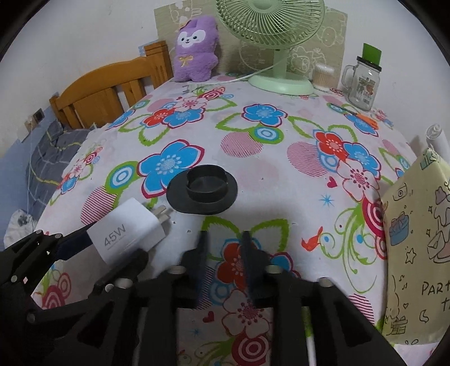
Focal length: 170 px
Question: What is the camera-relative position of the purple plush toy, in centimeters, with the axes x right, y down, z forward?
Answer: (-7.8, -35.0, 36.1)

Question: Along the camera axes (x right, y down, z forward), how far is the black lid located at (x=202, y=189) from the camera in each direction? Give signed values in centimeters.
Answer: (-2.1, -0.3, 16.8)

